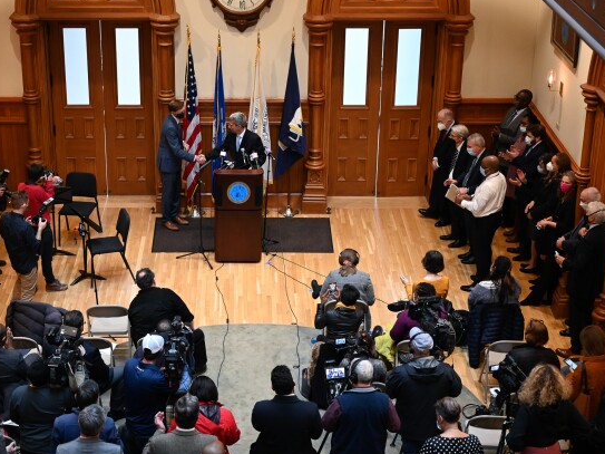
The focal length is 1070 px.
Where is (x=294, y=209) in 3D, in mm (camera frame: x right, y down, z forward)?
(-106, -237, 14329)

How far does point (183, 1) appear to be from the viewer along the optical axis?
13505 millimetres

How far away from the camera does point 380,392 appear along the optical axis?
7.19 meters

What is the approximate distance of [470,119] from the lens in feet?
46.5

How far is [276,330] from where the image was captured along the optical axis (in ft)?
35.6

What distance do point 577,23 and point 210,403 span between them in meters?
3.25

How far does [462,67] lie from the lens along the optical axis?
45.8 ft

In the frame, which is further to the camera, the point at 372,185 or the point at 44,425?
the point at 372,185

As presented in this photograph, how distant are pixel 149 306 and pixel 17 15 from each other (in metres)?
6.02

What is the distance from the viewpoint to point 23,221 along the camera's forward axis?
10.6 m

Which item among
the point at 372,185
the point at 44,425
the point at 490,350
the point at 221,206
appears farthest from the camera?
the point at 372,185

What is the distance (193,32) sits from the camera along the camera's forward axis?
13.7 meters

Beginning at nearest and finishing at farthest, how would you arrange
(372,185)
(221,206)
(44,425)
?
(44,425)
(221,206)
(372,185)

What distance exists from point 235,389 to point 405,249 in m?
3.97

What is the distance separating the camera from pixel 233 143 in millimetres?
12548

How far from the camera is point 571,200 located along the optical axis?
11044 mm

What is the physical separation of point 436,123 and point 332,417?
25.3ft

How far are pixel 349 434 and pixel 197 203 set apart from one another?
24.7 ft

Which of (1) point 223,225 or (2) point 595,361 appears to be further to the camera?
(1) point 223,225

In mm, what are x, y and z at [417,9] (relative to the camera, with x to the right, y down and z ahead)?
(1437, -2733, 13695)

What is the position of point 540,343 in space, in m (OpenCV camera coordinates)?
(1.77, 0.86, 8.08)

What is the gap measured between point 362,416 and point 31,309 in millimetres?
3373

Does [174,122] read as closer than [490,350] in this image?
No
